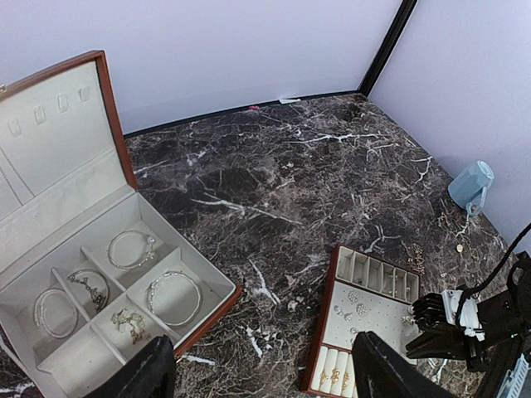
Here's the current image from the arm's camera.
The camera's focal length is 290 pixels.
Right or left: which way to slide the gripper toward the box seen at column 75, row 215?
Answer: left
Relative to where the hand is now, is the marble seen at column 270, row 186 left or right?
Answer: right
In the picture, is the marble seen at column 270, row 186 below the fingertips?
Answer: no
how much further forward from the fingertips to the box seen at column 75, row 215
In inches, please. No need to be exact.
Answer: 7 in
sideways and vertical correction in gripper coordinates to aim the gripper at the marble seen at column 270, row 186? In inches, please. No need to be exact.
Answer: 1 in right, 3 in down
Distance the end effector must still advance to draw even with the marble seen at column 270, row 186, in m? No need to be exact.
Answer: 0.37 m
